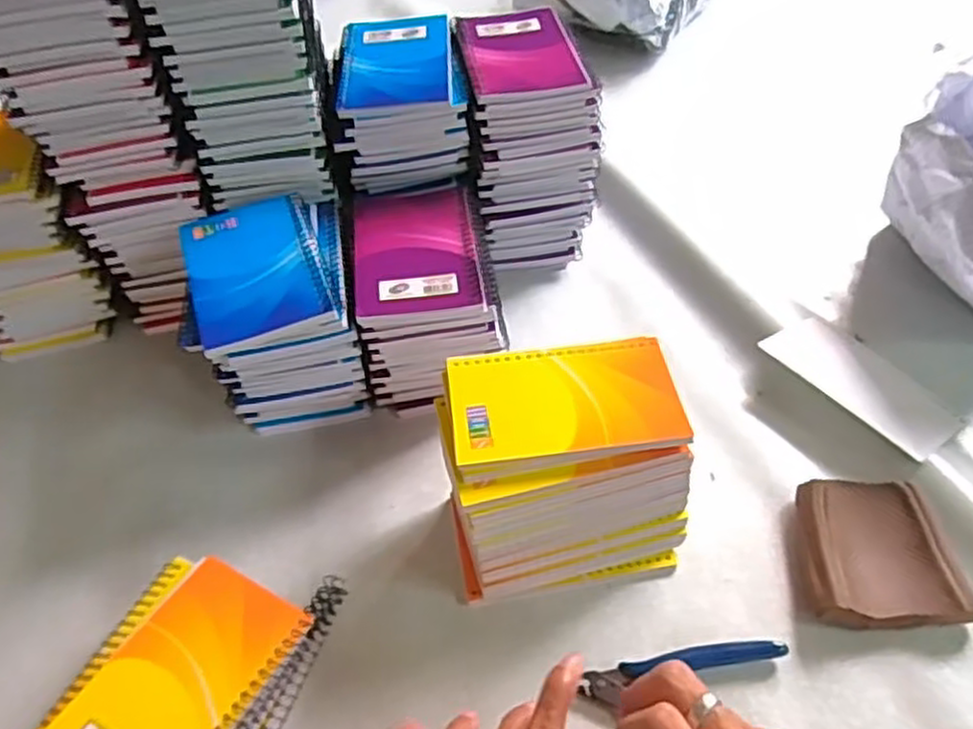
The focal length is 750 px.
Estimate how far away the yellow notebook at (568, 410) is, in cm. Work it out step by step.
Edge pixels: (451, 426), (679, 395)
Real size ≈ 13.3 cm
Apparent size = √((679 − 451)² + (426 − 395)²) = 230 px
Distance = focal length × real size ÷ apparent size = 750 × 13.3 ÷ 230 = 43.4 cm
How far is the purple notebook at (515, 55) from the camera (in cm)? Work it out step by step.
Edge pixels: (463, 64), (577, 49)
Real size ≈ 8.7 cm
Apparent size = √((577 − 463)² + (64 − 49)²) = 115 px
Distance = focal length × real size ÷ apparent size = 750 × 8.7 ÷ 115 = 56.7 cm
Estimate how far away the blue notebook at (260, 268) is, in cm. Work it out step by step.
Edge pixels: (189, 293), (324, 260)
Real size ≈ 9.0 cm
Apparent size = √((324 − 189)² + (293 − 260)²) = 139 px
Distance = focal length × real size ÷ apparent size = 750 × 9.0 ÷ 139 = 48.6 cm
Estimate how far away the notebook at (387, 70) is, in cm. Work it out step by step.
Edge pixels: (340, 65), (450, 65)
Real size ≈ 8.3 cm
Apparent size = 450 − 340 = 110 px
Distance = focal length × real size ÷ apparent size = 750 × 8.3 ÷ 110 = 56.6 cm
